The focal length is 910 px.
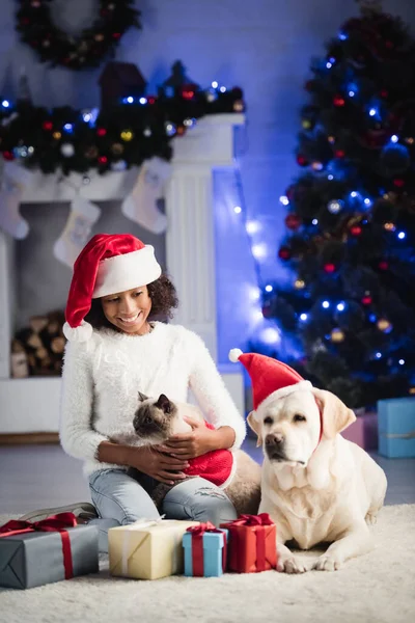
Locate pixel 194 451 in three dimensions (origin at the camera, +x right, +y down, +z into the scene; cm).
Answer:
(-4, 42, 272)

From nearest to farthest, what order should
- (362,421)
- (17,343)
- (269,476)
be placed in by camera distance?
(269,476), (362,421), (17,343)

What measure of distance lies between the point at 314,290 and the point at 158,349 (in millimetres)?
2283

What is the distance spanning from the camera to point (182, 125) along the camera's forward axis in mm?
5340

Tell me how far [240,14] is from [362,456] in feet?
12.5

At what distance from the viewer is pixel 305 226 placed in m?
5.24

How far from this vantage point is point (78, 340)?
2.84 meters

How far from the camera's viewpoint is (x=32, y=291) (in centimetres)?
598

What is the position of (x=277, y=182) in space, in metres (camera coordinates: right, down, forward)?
(0.45, -0.83, 5.90)

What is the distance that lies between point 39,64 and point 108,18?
0.54m

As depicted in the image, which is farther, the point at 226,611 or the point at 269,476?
the point at 269,476

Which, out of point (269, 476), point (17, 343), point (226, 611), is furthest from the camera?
point (17, 343)

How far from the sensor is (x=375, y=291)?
15.9 ft

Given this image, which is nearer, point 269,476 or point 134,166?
point 269,476

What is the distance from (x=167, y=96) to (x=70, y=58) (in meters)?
0.80

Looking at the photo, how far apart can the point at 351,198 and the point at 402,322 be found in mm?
742

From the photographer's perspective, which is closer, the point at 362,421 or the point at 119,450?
the point at 119,450

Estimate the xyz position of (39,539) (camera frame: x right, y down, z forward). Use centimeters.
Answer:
(-42, 57, 229)

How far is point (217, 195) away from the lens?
5859 mm

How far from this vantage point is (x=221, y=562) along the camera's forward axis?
2367 millimetres

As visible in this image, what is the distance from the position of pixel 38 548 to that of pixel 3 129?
3510 mm

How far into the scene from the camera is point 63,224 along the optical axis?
5945 mm

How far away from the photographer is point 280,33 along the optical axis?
5.87m
